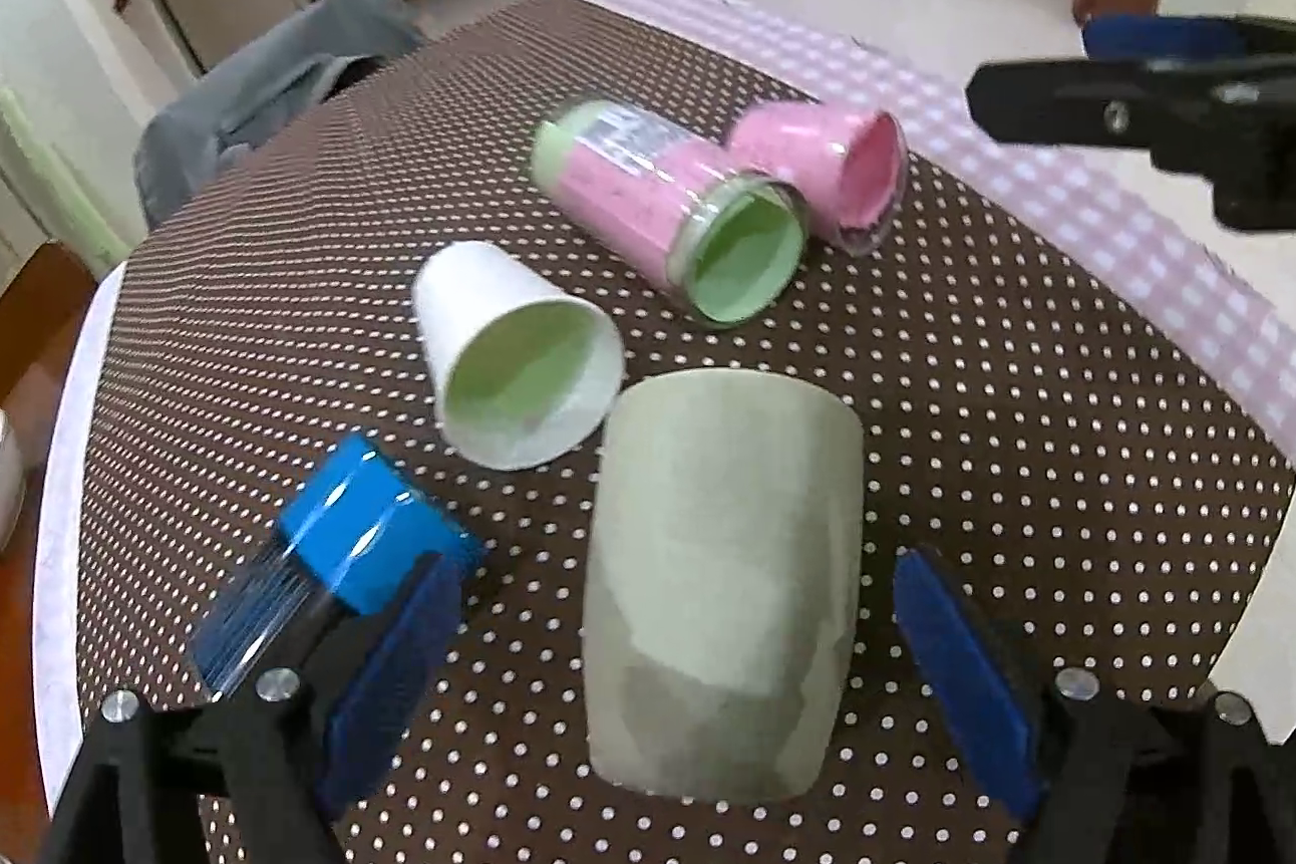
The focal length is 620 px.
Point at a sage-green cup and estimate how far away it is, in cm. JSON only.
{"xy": [723, 592], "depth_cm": 13.0}
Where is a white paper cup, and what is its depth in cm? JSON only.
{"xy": [513, 356], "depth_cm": 22.7}
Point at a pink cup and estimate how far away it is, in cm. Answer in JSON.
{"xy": [829, 171], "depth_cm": 23.7}
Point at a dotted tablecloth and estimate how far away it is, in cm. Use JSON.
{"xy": [1019, 421], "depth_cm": 21.6}
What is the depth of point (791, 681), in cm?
12.6
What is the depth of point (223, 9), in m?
2.313
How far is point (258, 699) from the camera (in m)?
0.063
